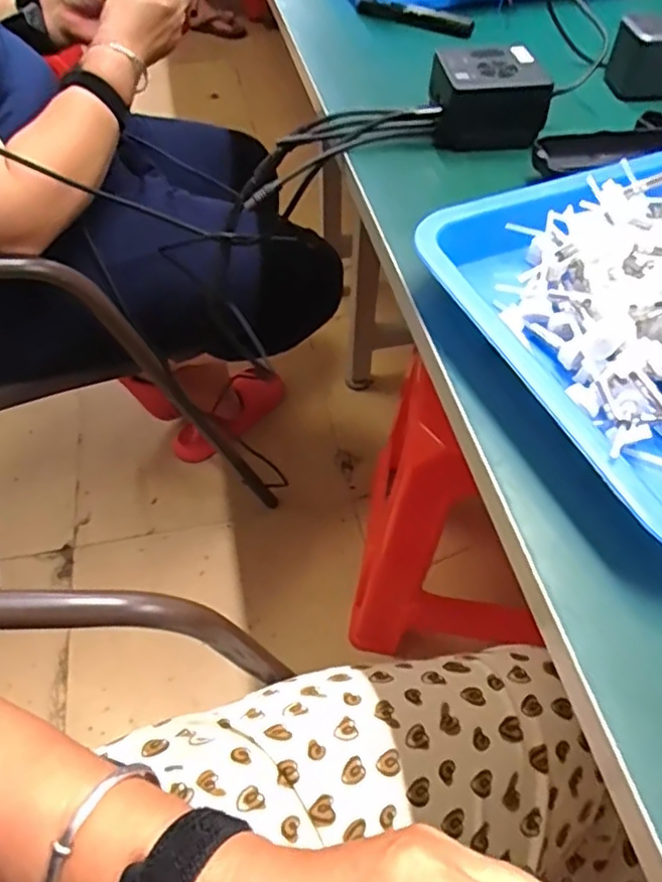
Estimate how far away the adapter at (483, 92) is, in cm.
50.0
